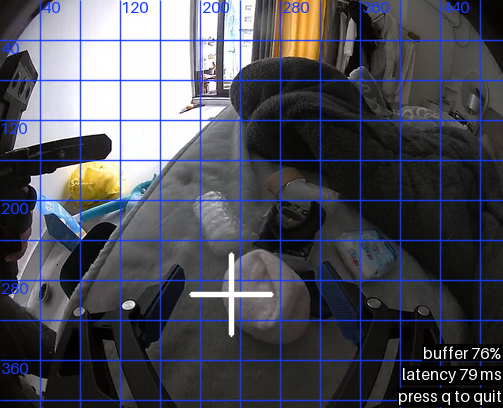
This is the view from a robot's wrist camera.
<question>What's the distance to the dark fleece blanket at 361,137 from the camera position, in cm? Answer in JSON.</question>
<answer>{"result_cm": 21.2}</answer>
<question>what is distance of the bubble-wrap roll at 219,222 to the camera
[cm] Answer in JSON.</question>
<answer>{"result_cm": 16.2}</answer>
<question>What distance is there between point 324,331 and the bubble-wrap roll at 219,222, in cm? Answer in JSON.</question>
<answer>{"result_cm": 12.7}</answer>
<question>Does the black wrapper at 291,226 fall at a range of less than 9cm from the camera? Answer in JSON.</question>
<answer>{"result": false}</answer>
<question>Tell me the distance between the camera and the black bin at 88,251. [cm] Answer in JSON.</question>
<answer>{"result_cm": 35.1}</answer>
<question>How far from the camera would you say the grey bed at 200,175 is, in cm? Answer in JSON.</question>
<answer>{"result_cm": 26.0}</answer>
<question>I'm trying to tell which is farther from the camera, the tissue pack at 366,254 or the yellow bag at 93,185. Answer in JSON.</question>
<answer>{"result": "yellow bag"}</answer>
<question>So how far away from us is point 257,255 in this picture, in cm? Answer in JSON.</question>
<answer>{"result_cm": 12.5}</answer>
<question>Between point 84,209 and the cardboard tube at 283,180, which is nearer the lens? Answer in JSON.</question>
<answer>{"result": "cardboard tube at 283,180"}</answer>
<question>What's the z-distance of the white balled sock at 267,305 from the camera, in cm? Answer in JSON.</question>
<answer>{"result_cm": 9.9}</answer>
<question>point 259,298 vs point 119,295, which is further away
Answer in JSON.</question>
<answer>{"result": "point 119,295"}</answer>
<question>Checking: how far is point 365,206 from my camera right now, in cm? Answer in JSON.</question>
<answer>{"result_cm": 21.3}</answer>
